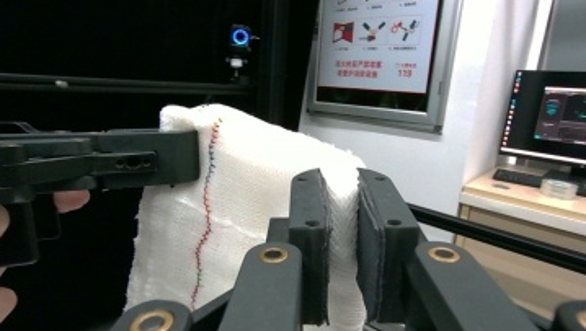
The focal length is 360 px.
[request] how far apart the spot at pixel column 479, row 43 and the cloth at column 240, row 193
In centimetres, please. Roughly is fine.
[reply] 124
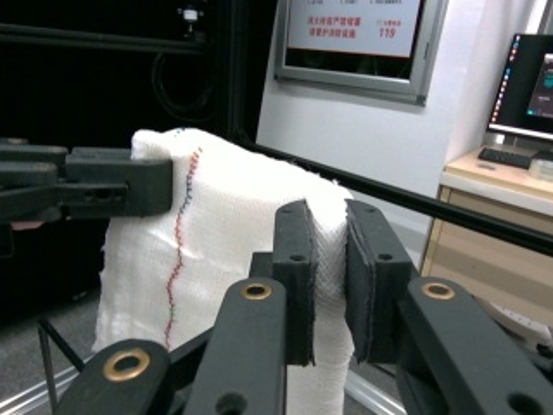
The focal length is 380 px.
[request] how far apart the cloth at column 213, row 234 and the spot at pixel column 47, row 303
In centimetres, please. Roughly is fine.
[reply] 158
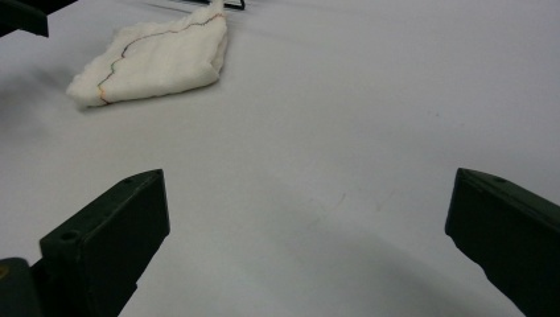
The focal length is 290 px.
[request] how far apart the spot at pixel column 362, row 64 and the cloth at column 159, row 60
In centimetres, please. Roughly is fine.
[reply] 18
